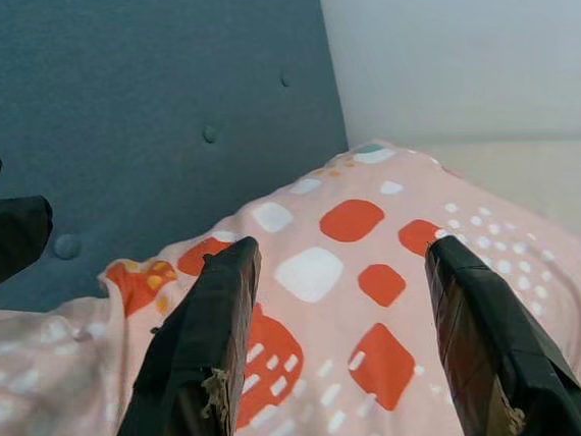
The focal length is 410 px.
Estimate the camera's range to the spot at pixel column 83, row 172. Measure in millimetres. About 346 mm.
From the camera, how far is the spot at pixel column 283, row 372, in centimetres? About 27.5 cm.
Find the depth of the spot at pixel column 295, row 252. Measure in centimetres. About 35.0 cm.
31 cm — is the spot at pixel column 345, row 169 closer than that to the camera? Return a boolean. False
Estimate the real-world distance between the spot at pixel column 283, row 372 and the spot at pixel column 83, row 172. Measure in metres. About 0.229 m.
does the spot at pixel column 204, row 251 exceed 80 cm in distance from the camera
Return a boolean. False
